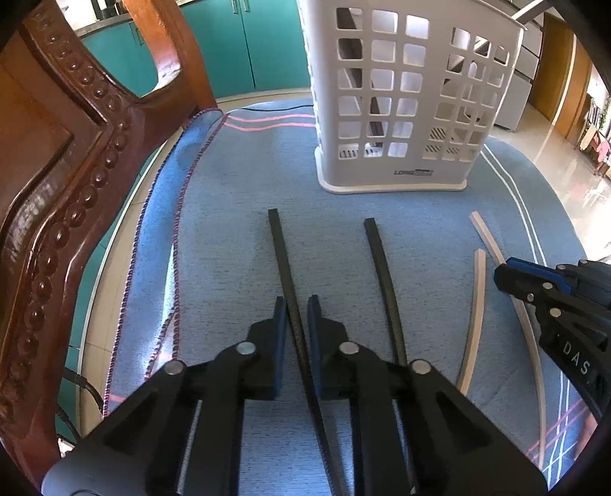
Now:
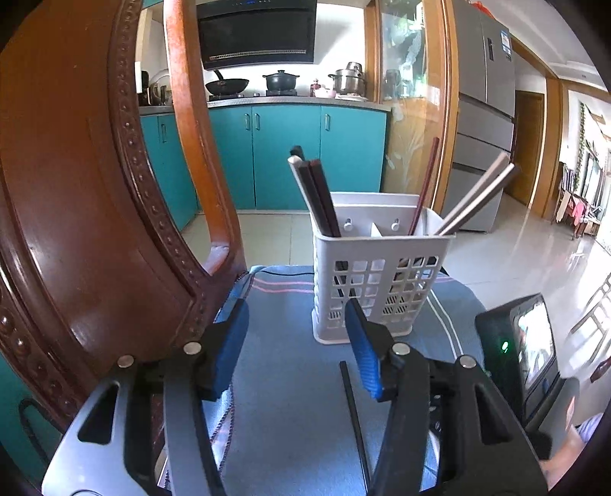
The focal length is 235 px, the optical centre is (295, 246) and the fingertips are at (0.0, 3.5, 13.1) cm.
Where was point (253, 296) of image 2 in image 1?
[224, 134]
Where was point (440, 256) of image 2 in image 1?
[511, 53]
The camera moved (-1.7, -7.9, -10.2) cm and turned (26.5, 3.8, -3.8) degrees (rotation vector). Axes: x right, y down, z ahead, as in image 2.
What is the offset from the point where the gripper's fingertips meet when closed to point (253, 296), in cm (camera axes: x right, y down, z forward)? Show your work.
In image 1: (224, 134)
Lens distortion: too large to triangulate
Estimated depth ≈ 31.5 cm
Right of the camera ≈ -5.8 cm
Down from the camera ≈ 6.9 cm
Offset = (right, down, depth) - fingertips = (-5.8, 6.9, 31.5) - (0.0, 3.5, 13.1) = (-5.8, 3.4, 18.4) cm
Between the fingers? no
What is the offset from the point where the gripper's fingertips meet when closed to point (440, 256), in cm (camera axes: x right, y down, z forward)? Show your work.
In image 1: (511, 53)
Lens distortion: too large to triangulate
Estimated depth ≈ 21.0 cm
Right of the camera ≈ 15.0 cm
Down from the camera ≈ 1.1 cm
Offset = (right, down, depth) - fingertips = (15.0, 1.1, 21.0) - (0.0, 3.5, 13.1) = (15.0, -2.4, 7.9) cm
Between the fingers? no
